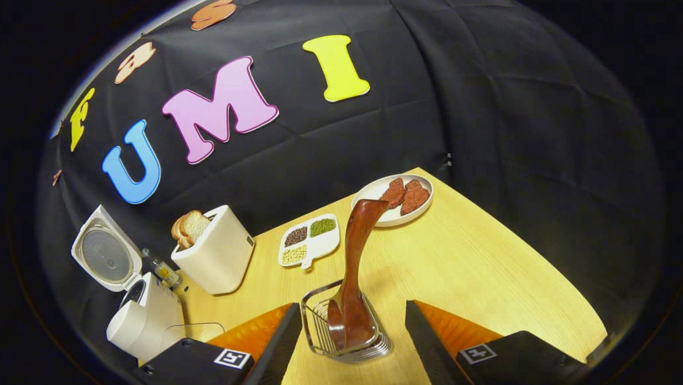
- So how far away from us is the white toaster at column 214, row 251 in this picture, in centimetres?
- about 40.3 centimetres
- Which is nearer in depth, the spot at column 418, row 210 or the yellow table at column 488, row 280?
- the yellow table at column 488, row 280
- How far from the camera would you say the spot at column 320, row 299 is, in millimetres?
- about 322 millimetres
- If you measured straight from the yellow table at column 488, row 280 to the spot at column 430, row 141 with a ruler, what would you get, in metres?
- about 0.652 metres
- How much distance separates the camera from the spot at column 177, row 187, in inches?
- about 24.1 inches
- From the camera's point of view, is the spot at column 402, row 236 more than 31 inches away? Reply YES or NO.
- NO
